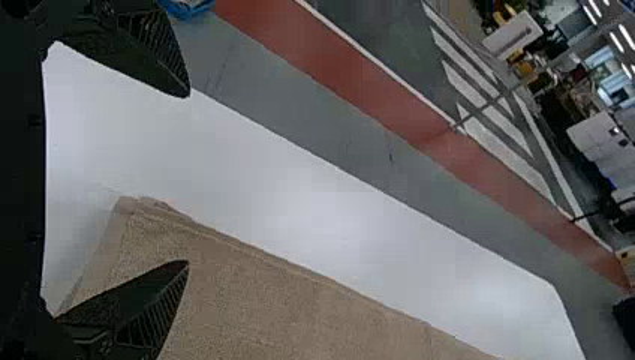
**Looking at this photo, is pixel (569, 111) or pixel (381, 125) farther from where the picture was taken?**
pixel (569, 111)

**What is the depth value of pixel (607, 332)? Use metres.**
3.41 m

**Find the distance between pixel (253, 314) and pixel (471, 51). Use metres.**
7.02 m

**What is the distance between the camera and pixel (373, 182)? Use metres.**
2.01 m

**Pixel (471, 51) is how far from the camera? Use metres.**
6.13 m

